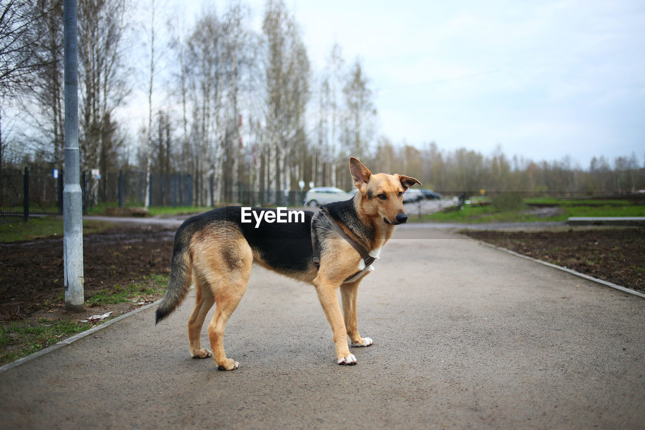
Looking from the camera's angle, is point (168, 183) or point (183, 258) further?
point (168, 183)

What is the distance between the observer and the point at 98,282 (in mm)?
7035

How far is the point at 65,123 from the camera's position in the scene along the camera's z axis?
550cm

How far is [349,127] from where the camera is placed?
46.2m

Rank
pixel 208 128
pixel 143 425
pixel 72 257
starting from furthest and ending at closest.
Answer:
pixel 208 128
pixel 72 257
pixel 143 425

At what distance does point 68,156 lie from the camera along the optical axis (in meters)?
5.42

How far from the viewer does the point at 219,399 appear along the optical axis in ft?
10.1

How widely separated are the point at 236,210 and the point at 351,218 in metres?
1.17

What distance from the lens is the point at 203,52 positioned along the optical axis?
3006 centimetres

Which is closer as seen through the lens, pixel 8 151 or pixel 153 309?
pixel 153 309

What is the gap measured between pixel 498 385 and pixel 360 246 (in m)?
1.69

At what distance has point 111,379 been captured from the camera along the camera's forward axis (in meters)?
3.42

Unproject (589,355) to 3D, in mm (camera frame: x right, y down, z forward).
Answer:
(2587, 1361, 3898)

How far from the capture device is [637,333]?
4.50 metres

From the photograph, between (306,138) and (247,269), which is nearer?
(247,269)

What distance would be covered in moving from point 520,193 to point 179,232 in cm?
2633

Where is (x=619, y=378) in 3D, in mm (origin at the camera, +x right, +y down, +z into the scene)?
(2463, 1358, 3340)

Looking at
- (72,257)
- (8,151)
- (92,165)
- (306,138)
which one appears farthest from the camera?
(306,138)

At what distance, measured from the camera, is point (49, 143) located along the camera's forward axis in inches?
887

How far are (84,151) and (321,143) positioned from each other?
95.0 feet

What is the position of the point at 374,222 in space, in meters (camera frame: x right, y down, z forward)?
(0.54, 0.08, 4.15)

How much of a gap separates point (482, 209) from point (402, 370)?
2578 centimetres

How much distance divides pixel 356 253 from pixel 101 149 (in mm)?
26743
